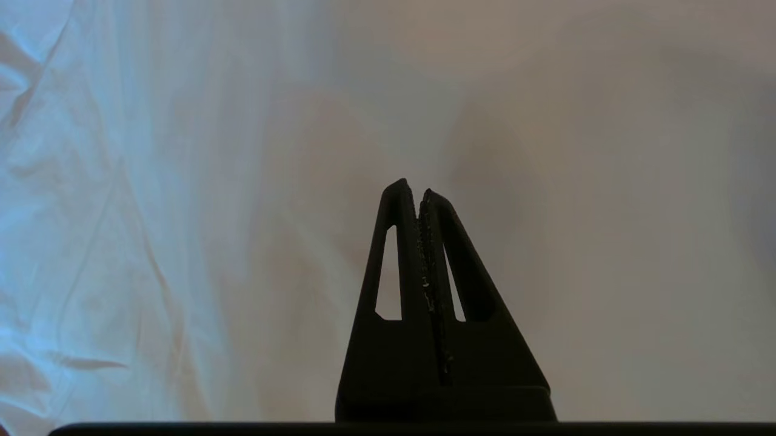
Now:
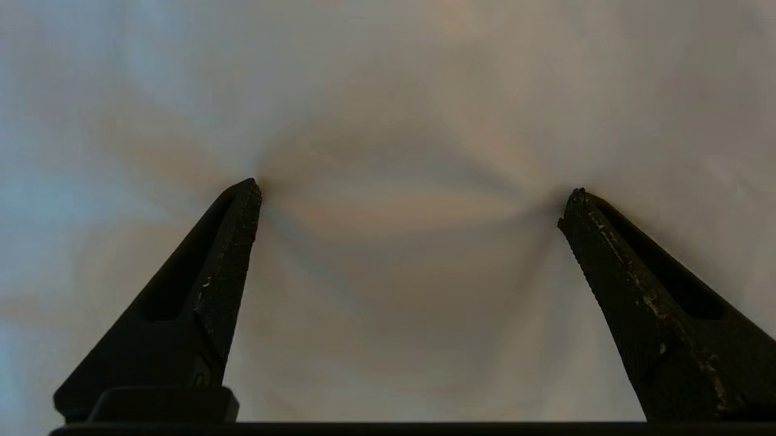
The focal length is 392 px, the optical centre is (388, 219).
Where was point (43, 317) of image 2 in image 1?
[235, 279]
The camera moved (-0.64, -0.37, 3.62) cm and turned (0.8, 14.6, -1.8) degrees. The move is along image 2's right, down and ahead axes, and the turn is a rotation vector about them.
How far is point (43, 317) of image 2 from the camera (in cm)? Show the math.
Same point in image 1: (235, 279)
Lens distortion: small
Without the rotation = (235, 279) rotated by (-0.8, -14.6, 1.8) degrees = (101, 287)
Shift in x = 101 − 43 = 58 px
Pixels from centre = 101 − 388 = -287 px
Depth = (focal length × move right − pixels from centre × move ahead) ÷ shift = (392 × (-0.64) − (-287) × 3.62) ÷ 58 = (-250.88 − (-1038.94)) ÷ 58 = 788.06 ÷ 58 = 13.6 cm
